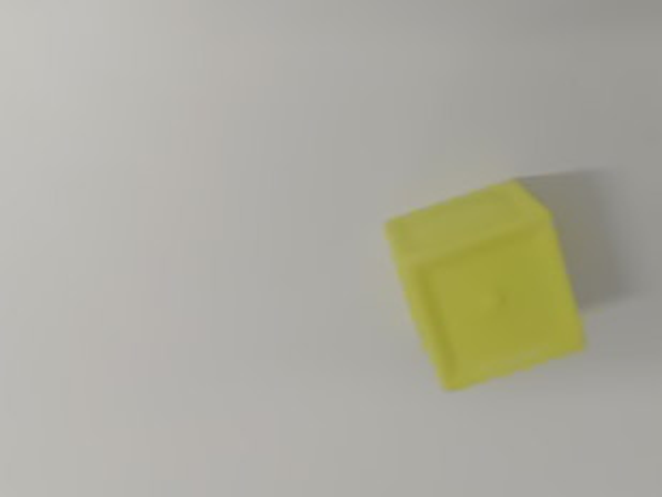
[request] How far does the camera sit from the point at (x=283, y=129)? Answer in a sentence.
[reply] From the viewpoint of this photo, the point at (x=283, y=129) is 42.0 cm away.
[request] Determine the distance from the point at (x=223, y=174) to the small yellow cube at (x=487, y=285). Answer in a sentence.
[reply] Measured in 3D, the distance from the point at (x=223, y=174) to the small yellow cube at (x=487, y=285) is 11.2 cm.
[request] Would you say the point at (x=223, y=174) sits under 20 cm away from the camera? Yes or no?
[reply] No
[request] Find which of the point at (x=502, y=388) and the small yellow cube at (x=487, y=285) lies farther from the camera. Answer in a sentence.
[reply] Of the point at (x=502, y=388) and the small yellow cube at (x=487, y=285), the one with the larger depth is the point at (x=502, y=388).
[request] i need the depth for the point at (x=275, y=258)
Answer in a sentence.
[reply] The point at (x=275, y=258) appears at a camera distance of 43.3 cm.
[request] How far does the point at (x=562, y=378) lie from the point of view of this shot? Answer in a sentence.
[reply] The point at (x=562, y=378) sits 45.1 cm from the camera.
